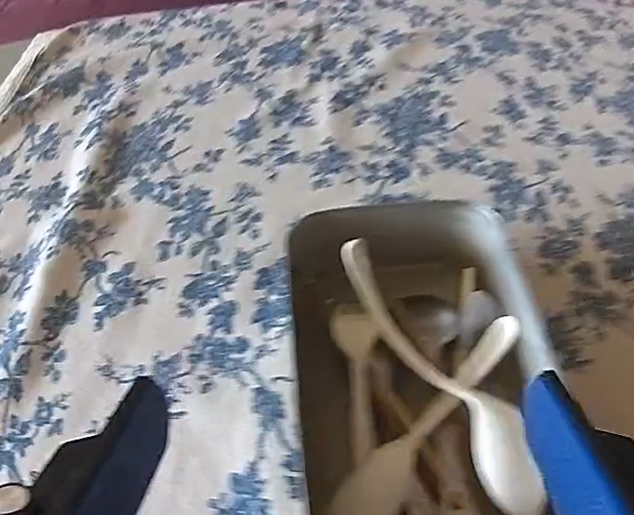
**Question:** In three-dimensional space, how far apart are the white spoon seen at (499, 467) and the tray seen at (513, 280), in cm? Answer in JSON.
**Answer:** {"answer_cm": 10.5}

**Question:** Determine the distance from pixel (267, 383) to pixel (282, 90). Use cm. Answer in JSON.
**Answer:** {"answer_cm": 29.7}

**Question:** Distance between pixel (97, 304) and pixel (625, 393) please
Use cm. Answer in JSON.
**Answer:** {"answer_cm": 32.9}

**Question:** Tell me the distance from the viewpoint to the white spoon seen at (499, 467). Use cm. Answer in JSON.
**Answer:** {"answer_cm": 23.3}

